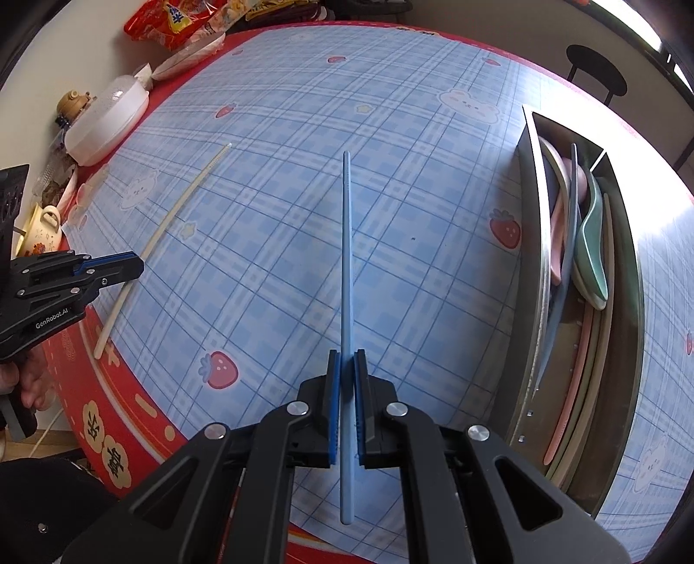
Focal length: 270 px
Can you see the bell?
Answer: no
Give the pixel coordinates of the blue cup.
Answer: I don't see any blue cup in this image.
What depth would a depth sensor at the camera report for the blue chopstick @ (345, 251)? Reply in plain English.
Answer: By my estimate, the blue chopstick @ (345, 251) is 14.6 cm from the camera.
Which of pixel (385, 199) and pixel (511, 391) is at the front, depth-wise? Reply in plain English.
Answer: Between pixel (385, 199) and pixel (511, 391), the one more in the foreground is pixel (511, 391).
